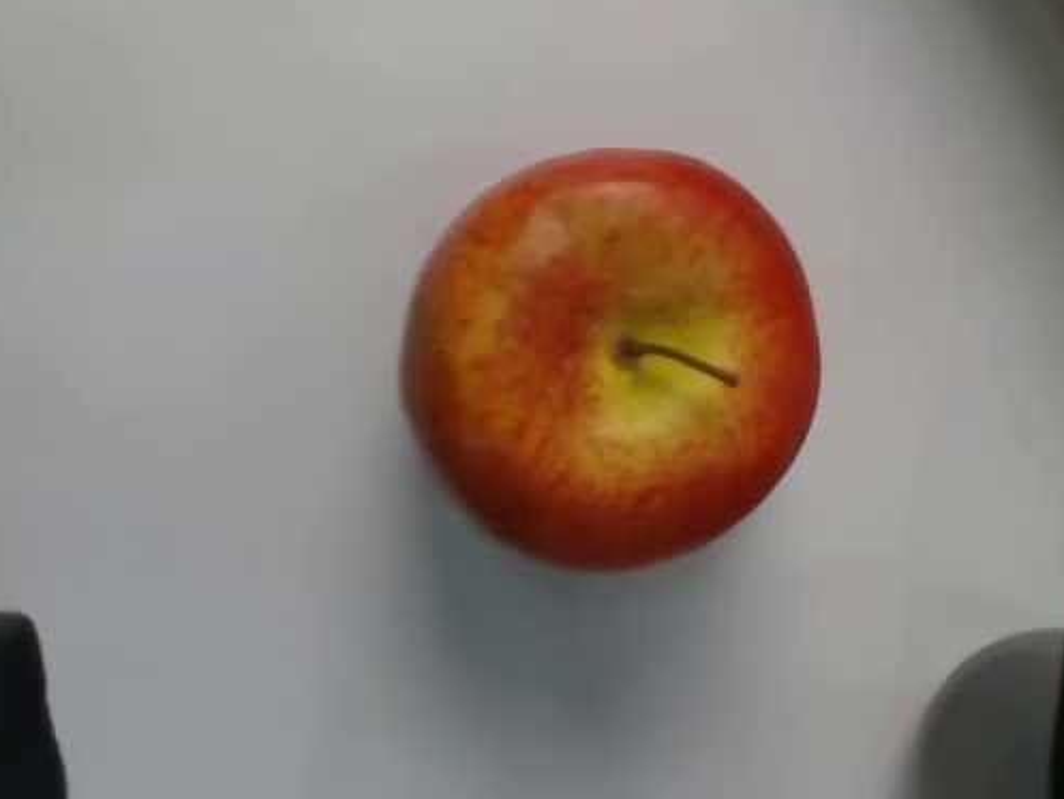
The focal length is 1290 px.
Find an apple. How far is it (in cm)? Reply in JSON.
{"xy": [613, 348], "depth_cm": 22.7}
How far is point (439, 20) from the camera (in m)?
0.288
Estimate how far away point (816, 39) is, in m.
0.295
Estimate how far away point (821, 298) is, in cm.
29.5
